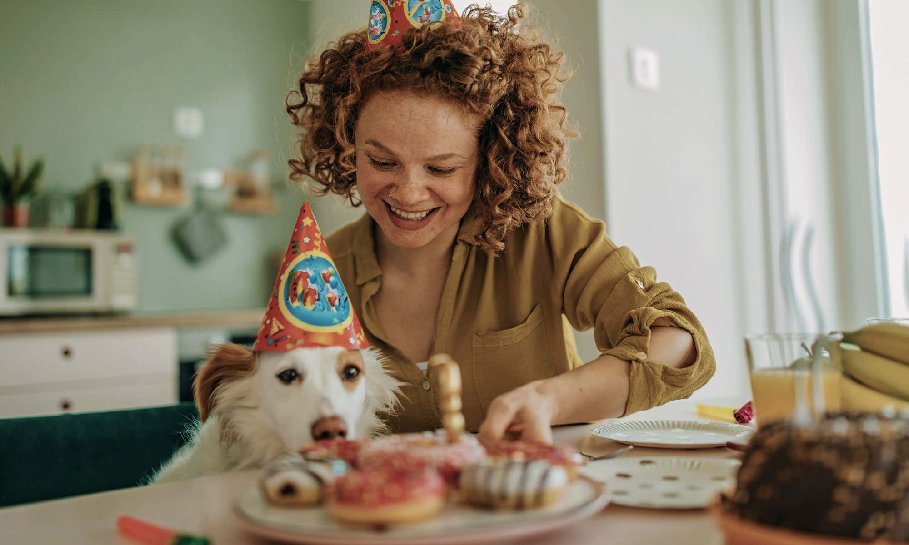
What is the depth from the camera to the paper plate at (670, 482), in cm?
64.6
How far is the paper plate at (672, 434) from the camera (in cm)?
89.1
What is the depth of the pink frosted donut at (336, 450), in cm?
59.1
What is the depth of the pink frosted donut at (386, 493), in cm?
44.1
